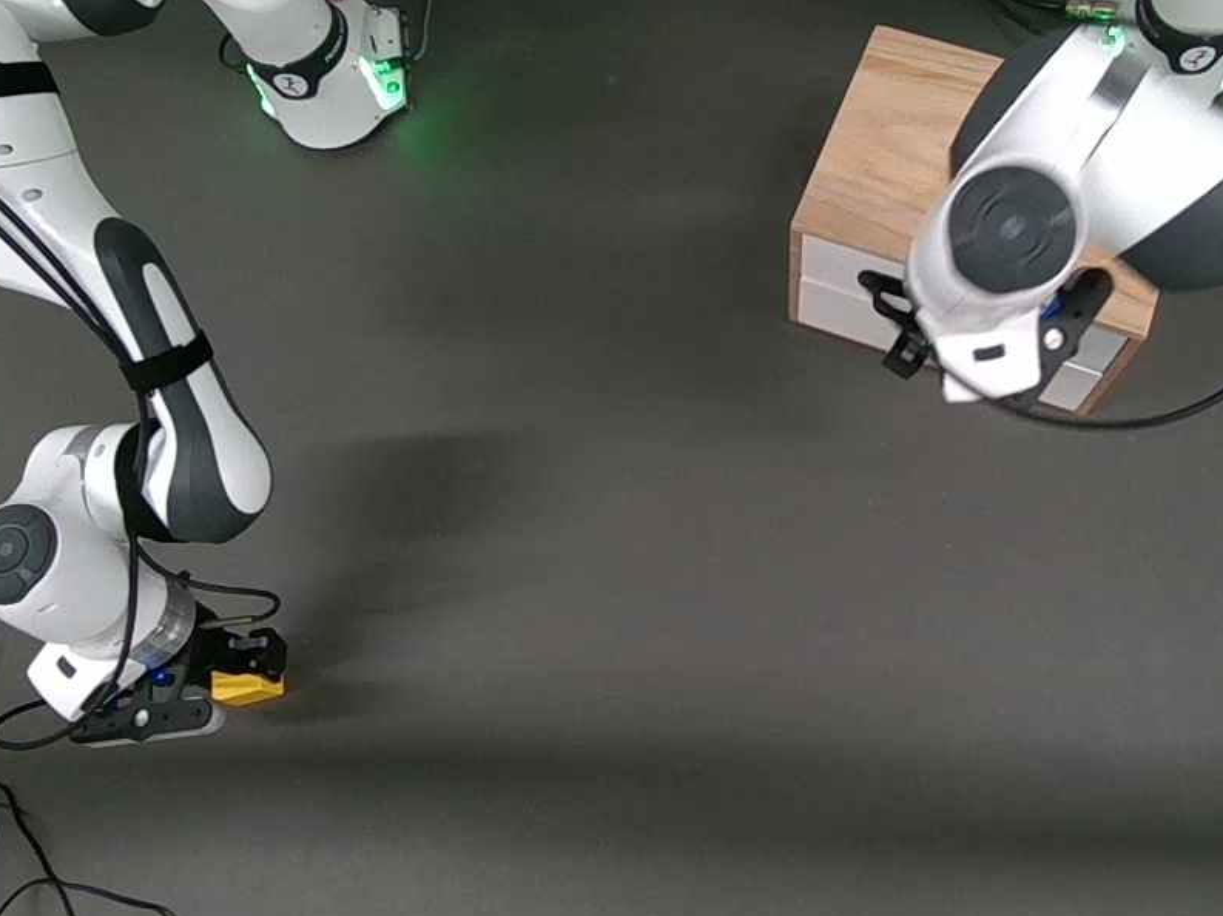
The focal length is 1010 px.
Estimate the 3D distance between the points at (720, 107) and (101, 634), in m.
0.88
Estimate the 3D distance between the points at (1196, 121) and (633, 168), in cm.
80.0
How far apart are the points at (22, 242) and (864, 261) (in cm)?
68.0
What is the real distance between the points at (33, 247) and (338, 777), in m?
0.57
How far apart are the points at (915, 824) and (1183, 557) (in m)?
0.39
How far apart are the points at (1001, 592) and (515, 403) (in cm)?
56.6
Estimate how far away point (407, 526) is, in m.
1.09
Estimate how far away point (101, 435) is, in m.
0.77
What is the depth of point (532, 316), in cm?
117.4
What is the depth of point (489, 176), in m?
1.24
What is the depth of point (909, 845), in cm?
96.0
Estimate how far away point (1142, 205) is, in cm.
54.7
